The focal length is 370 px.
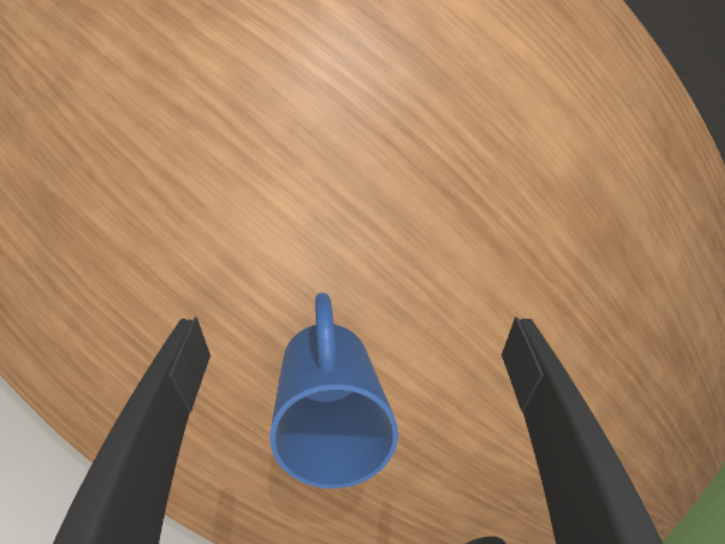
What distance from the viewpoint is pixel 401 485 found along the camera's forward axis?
328 mm

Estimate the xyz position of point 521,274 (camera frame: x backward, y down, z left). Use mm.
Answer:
(-311, 2, -141)

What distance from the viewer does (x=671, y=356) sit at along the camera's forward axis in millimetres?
363

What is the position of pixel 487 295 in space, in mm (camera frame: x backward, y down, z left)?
(-309, 20, -108)

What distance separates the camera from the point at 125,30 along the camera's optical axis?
23.2 cm

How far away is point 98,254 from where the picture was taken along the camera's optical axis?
259 millimetres

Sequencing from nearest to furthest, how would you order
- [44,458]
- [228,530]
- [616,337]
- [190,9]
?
[190,9] → [228,530] → [616,337] → [44,458]

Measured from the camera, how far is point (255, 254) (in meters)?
0.278

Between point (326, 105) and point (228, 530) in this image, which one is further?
point (228, 530)

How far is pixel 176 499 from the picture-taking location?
11.80 inches

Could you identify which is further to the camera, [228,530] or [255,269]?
[228,530]

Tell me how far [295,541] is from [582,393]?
1.151 feet

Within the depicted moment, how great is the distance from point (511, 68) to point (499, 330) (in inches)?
9.36

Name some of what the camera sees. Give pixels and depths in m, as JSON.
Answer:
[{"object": "mug", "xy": [330, 420], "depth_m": 0.270}]

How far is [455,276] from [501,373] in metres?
0.107

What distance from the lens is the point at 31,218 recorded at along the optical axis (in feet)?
0.798

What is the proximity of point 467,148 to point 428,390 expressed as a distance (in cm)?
21.0

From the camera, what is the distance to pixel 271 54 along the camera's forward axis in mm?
256
